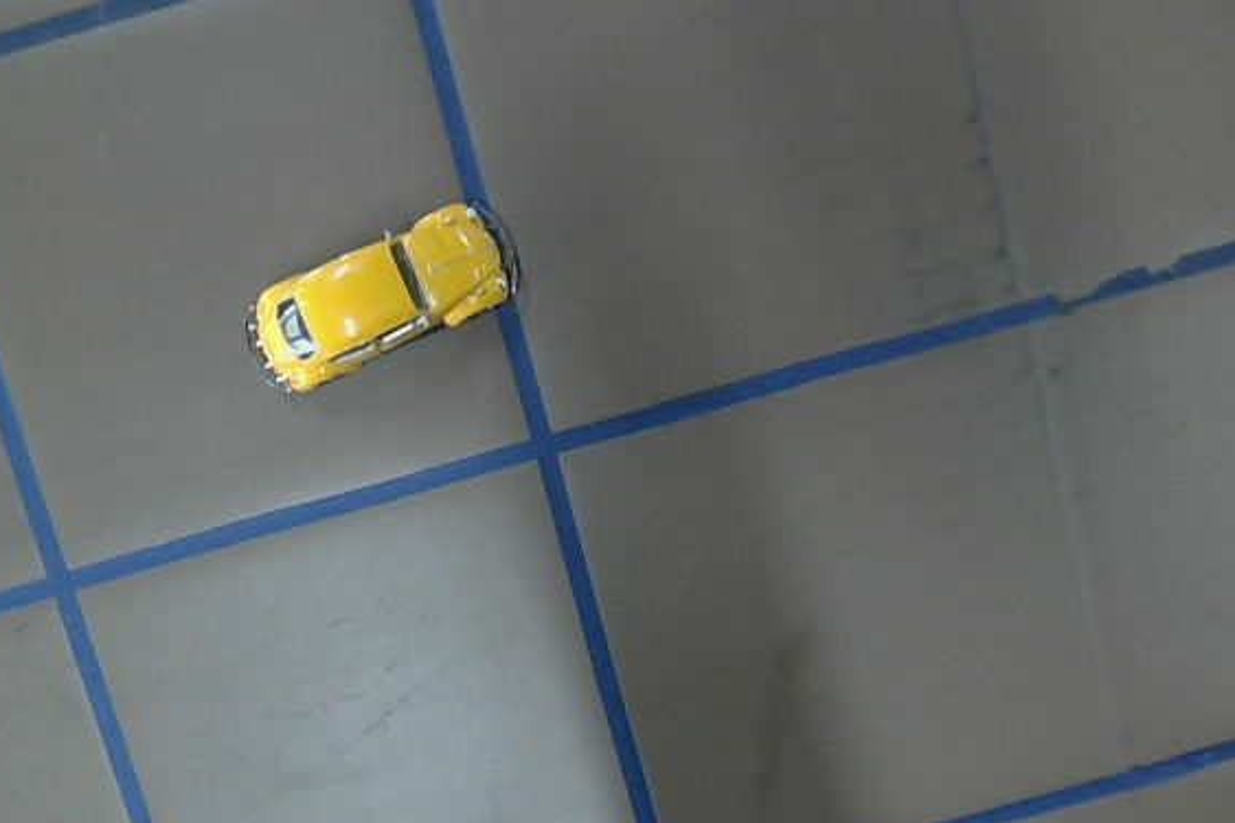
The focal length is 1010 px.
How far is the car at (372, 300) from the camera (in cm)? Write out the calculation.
True size ~ 12.5 cm
Edges: (256, 354), (507, 239)
Apparent size = sqrt((507 - 256)**2 + (354 - 239)**2) = 276 px
Distance from the camera = focal length * true size / apparent size = 1010 * 12.5 / 276 = 45.7 cm
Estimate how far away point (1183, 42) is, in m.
0.47
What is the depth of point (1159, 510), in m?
0.49
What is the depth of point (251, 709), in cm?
49.9
